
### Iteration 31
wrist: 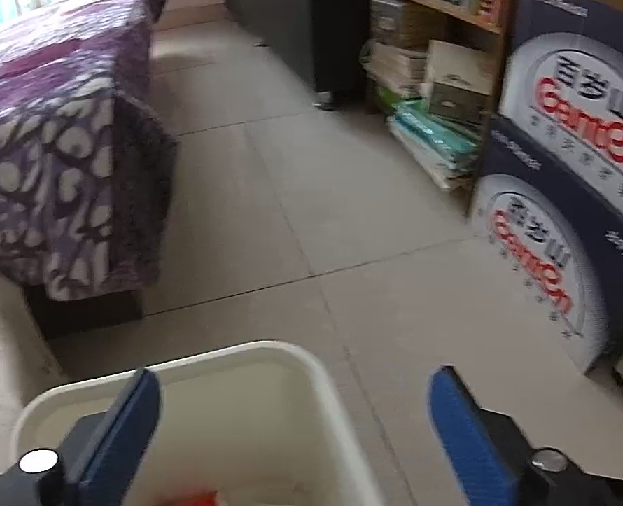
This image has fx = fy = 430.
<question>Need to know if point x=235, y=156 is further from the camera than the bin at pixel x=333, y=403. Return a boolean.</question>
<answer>True</answer>
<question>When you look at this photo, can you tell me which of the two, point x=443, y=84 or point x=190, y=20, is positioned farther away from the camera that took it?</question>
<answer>Point x=190, y=20.</answer>
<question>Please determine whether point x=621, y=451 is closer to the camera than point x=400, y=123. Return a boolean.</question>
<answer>True</answer>
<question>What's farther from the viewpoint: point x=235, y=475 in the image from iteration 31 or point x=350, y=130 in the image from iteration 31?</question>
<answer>Point x=350, y=130 in the image from iteration 31.</answer>

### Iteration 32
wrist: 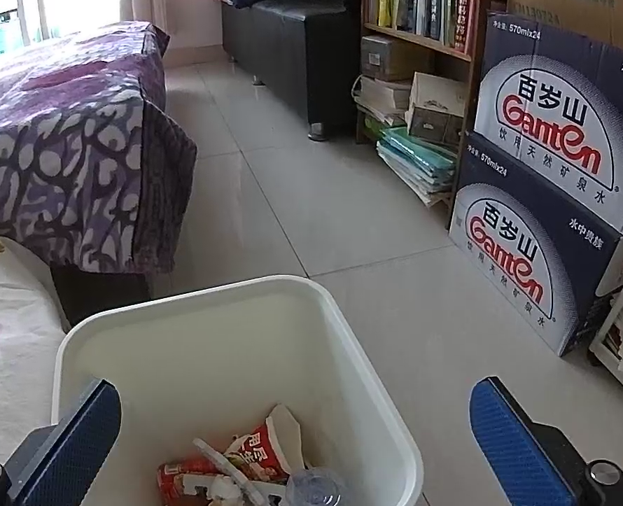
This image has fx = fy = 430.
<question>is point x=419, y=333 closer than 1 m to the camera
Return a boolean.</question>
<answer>True</answer>
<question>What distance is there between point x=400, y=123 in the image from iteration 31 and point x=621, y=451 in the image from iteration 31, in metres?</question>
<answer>0.730 m.</answer>
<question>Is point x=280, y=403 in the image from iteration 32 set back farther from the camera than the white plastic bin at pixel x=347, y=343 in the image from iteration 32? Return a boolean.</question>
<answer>True</answer>
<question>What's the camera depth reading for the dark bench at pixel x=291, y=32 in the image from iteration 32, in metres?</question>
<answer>1.127 m.</answer>
